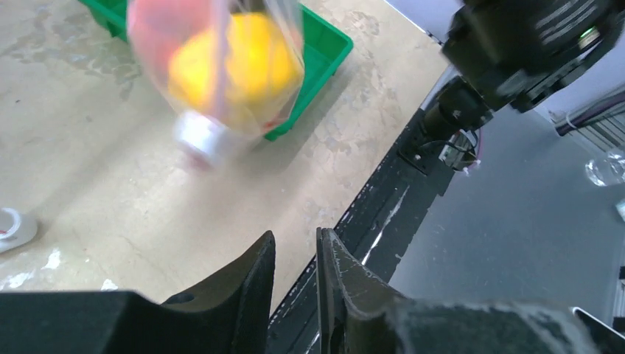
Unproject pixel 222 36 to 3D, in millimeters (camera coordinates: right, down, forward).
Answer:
(-62, -94, 208)

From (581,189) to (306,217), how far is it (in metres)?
0.615

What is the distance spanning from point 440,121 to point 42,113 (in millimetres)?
599

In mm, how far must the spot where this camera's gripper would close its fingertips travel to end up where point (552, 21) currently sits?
160

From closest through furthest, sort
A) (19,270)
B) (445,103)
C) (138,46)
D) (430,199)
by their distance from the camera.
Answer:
1. (138,46)
2. (19,270)
3. (445,103)
4. (430,199)

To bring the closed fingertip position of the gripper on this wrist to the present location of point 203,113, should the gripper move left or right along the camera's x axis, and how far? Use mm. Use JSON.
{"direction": "left", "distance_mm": 66}

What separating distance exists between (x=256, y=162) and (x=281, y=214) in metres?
0.089

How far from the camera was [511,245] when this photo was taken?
22.12 inches

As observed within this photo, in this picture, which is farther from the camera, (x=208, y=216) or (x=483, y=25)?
(x=208, y=216)

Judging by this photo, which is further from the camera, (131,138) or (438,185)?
(438,185)

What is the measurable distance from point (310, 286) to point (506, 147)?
504mm

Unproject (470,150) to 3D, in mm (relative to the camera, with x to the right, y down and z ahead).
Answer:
(290, -56, 598)

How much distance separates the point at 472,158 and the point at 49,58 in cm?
71.0

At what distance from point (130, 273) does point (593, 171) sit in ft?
2.941

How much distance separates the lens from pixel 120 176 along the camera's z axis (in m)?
0.423

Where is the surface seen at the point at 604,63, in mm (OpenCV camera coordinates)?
(573, -231, 625)

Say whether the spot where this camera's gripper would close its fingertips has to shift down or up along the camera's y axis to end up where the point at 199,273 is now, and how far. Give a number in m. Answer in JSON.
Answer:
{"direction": "down", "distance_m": 0.098}

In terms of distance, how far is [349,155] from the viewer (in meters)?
0.542

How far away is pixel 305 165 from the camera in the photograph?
0.511m

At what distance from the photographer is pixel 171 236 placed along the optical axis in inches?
16.35

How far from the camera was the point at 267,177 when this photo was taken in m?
0.485

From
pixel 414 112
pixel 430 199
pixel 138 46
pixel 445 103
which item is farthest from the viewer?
pixel 414 112

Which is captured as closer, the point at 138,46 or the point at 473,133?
the point at 138,46

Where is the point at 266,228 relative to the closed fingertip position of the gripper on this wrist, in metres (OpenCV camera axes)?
(-0.065, 0.045, 0.308)

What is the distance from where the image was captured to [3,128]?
15.88 inches

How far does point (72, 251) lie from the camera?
0.377 m

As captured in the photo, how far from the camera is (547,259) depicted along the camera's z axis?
57.5 centimetres
